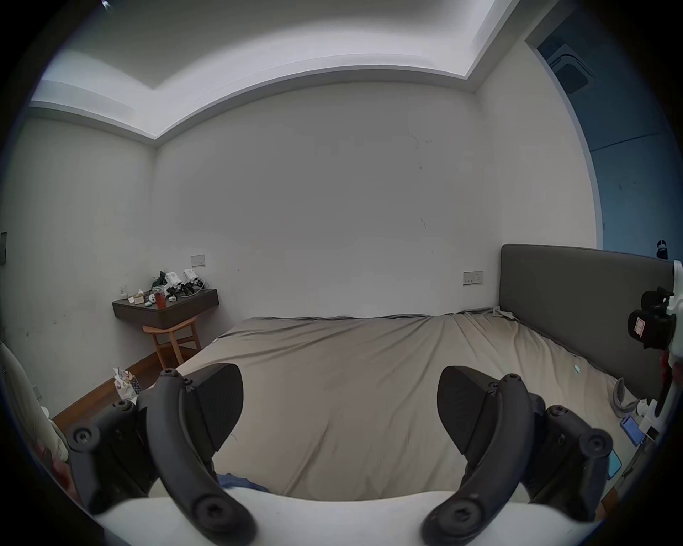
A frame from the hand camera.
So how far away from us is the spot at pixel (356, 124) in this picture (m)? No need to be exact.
1.20 metres

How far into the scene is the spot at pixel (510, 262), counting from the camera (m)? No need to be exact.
1.11 metres

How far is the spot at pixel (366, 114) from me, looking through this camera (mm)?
1183 millimetres

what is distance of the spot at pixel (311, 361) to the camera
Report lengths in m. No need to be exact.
0.88 metres

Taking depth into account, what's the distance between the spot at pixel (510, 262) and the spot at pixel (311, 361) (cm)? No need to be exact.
144 centimetres

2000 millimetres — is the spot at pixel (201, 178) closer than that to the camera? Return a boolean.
true

